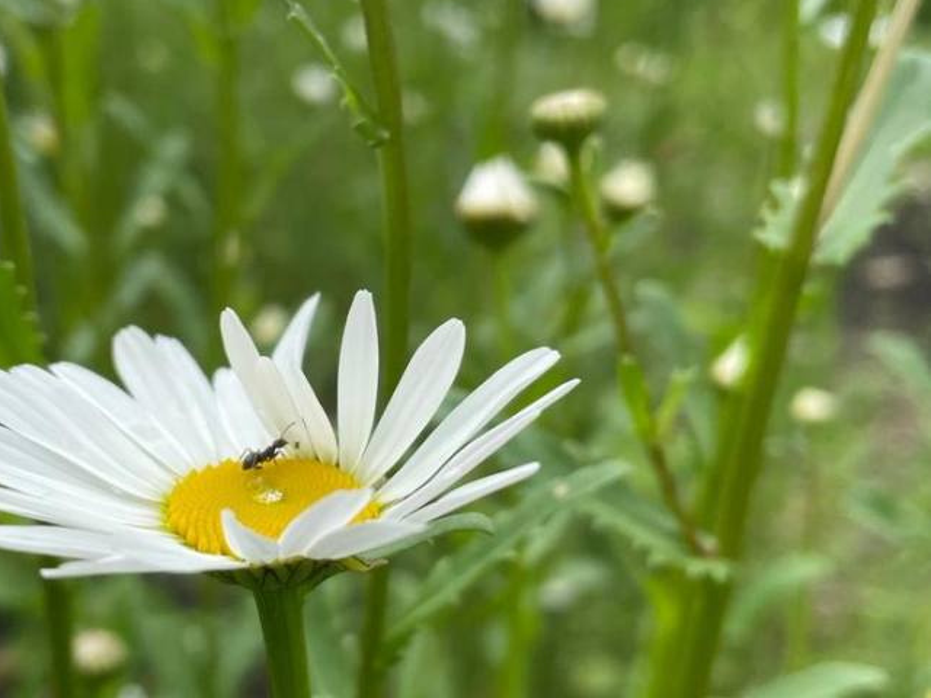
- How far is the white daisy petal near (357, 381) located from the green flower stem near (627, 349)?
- 0.056 meters.
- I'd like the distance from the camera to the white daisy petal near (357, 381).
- 0.150 meters.
